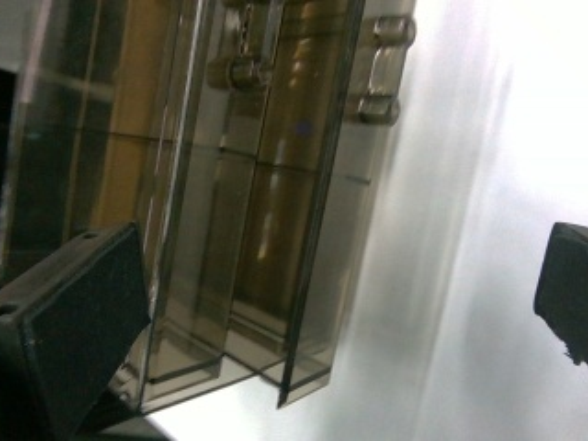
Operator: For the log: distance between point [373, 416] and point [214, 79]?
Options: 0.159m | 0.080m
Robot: 0.159m
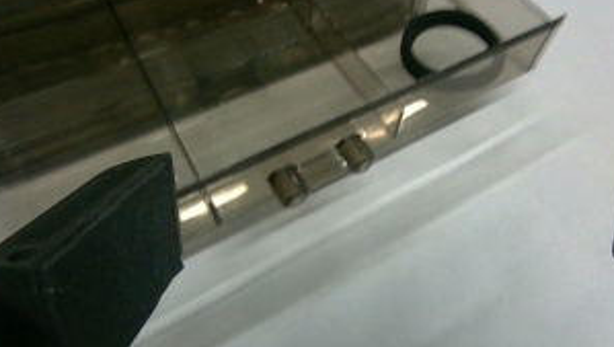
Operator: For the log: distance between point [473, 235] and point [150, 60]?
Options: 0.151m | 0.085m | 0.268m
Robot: 0.151m
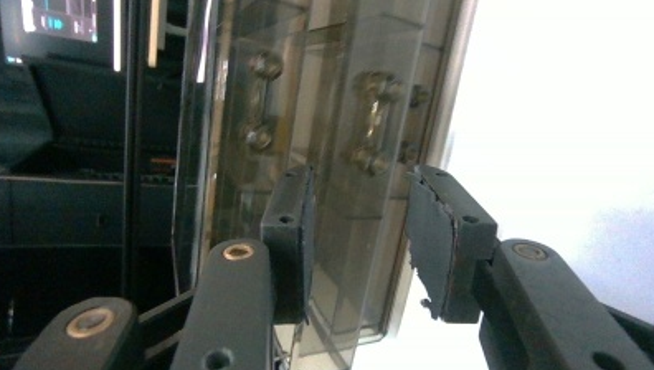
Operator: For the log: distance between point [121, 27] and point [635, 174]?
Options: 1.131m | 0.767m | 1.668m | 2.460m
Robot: 1.668m
